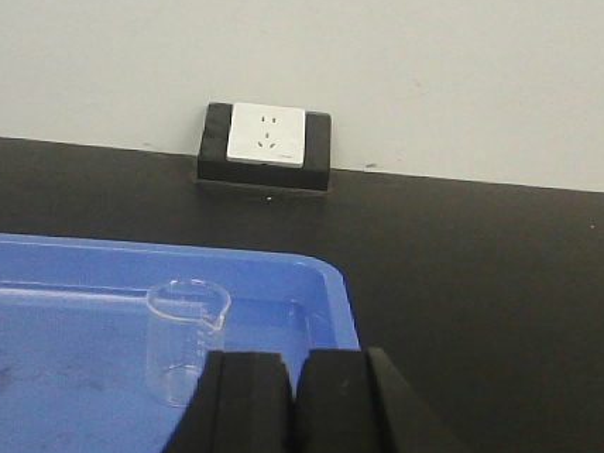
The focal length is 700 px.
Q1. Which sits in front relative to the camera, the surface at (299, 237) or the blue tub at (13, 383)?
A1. the blue tub at (13, 383)

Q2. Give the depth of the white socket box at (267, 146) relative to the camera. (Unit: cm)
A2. 73.9 cm

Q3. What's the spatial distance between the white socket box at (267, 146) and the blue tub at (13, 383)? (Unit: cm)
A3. 40.9 cm

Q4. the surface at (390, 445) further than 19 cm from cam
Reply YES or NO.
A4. NO

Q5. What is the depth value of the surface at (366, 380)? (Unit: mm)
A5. 109 mm

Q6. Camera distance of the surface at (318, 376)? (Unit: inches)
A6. 4.3 in

